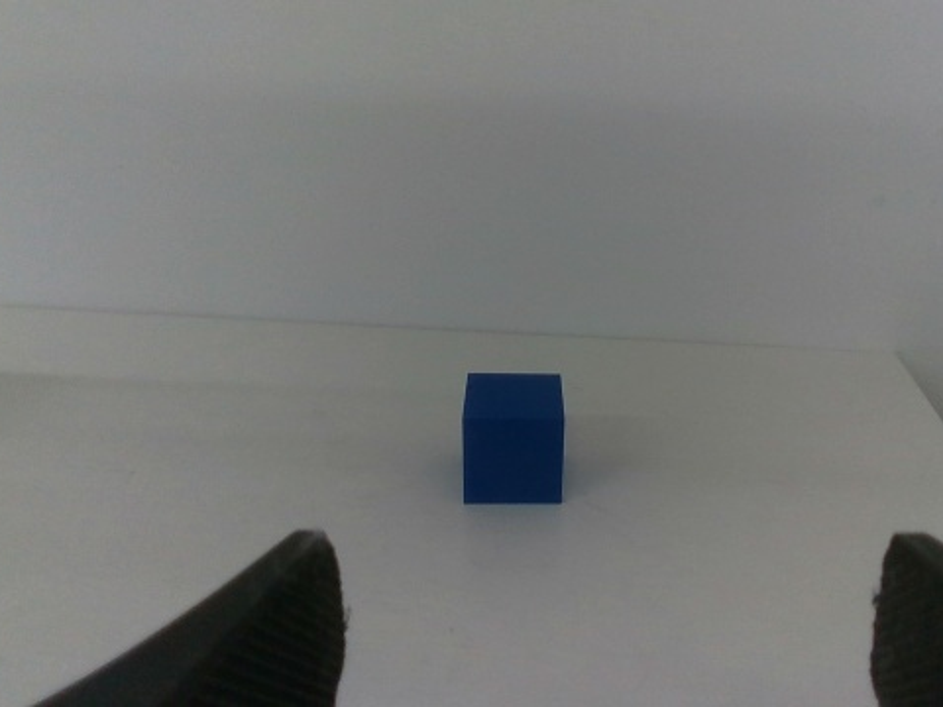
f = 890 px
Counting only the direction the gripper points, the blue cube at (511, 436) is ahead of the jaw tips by 29.4 centimeters.
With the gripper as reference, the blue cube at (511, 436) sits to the left.
